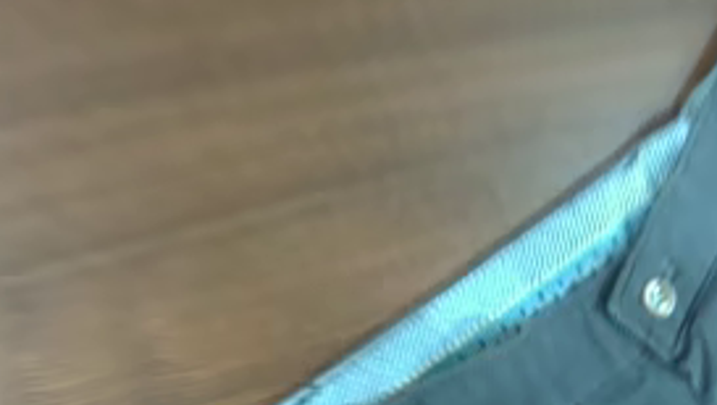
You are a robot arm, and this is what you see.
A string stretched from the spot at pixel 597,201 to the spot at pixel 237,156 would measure 140 mm.
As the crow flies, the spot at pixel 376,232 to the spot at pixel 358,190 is 16 mm.
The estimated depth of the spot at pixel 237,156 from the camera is 292 mm.
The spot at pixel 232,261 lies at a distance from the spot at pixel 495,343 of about 99 mm.
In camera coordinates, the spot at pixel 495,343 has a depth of 309 mm.
